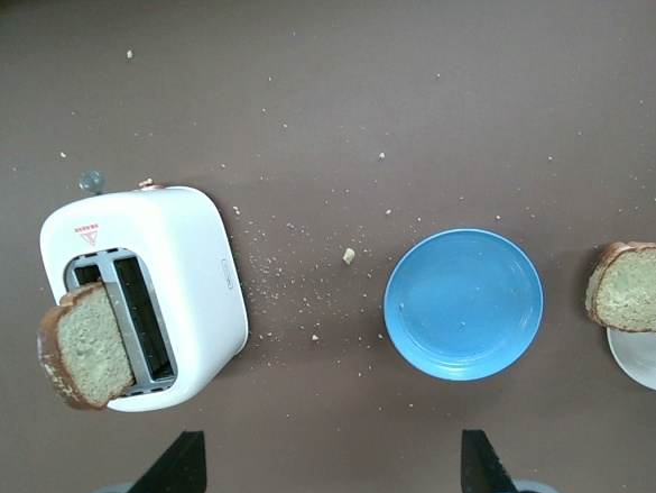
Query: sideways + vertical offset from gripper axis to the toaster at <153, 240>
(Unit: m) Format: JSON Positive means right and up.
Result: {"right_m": -0.188, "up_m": 0.072}
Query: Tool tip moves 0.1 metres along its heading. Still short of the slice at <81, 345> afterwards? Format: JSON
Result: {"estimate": true}
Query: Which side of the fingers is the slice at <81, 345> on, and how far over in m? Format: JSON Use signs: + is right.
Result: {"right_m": -0.239}
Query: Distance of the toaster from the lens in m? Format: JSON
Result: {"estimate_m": 0.408}
